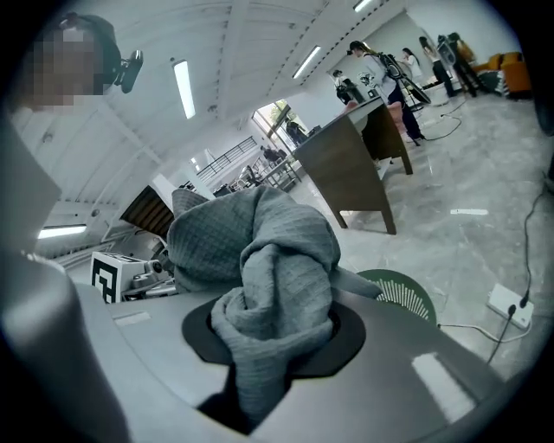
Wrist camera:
**How far is the point at (206, 178) from where the picture was taken, in meters?**
6.185

**The point at (380, 240) to the point at (206, 178), how far, in meters?**
7.342

**Is the distance from the camera to the point at (200, 107) greater than the distance to the point at (355, 231)?**
yes

